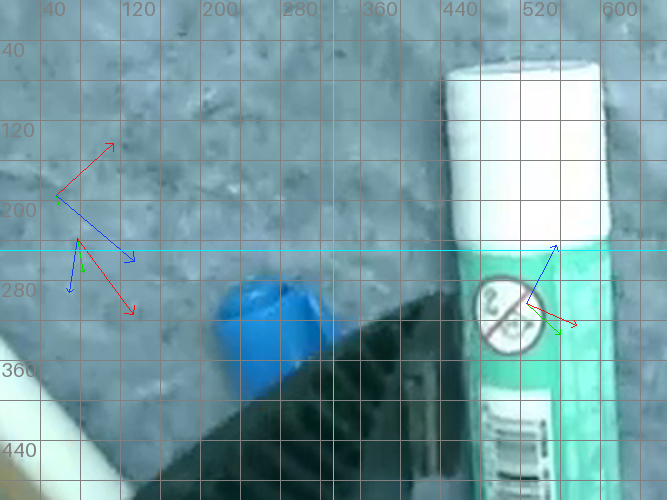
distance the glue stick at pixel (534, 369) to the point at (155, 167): 2.3 inches
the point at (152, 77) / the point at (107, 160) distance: 0.5 inches
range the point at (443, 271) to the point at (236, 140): 1.3 inches
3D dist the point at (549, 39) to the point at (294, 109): 1.4 inches
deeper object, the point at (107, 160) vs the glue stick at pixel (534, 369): the point at (107, 160)
